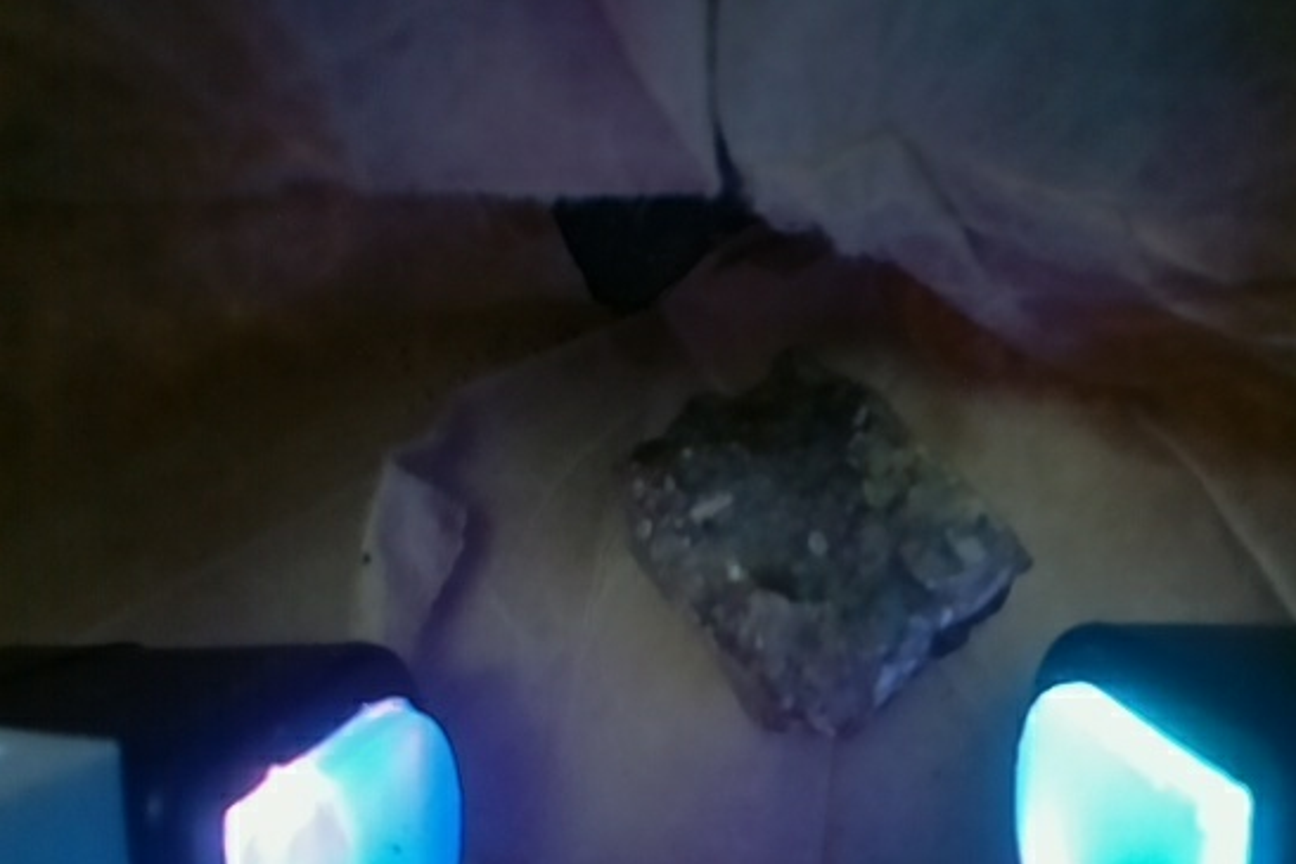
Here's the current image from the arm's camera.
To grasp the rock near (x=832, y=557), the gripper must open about 3 cm.
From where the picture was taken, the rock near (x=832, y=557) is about 6 cm away.
